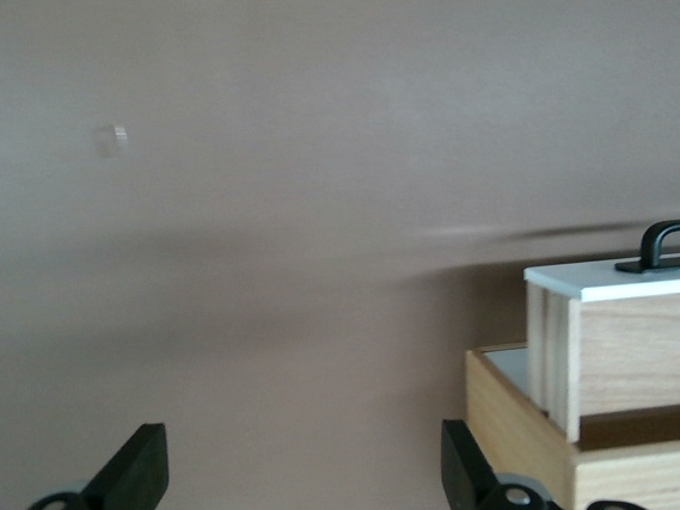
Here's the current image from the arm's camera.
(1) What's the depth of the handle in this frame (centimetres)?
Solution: 34.6
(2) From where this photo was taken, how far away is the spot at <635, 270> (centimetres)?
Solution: 35.0
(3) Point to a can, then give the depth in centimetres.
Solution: Can not found.
